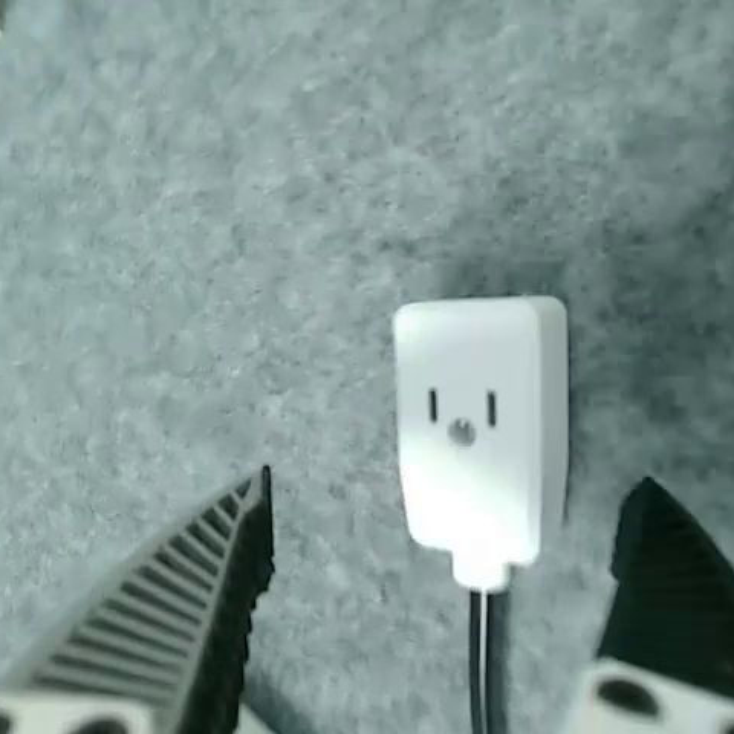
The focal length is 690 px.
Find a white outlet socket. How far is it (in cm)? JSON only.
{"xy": [479, 421], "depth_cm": 13.7}
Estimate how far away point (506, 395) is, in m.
0.13
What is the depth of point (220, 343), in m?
0.20
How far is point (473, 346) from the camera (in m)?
0.14
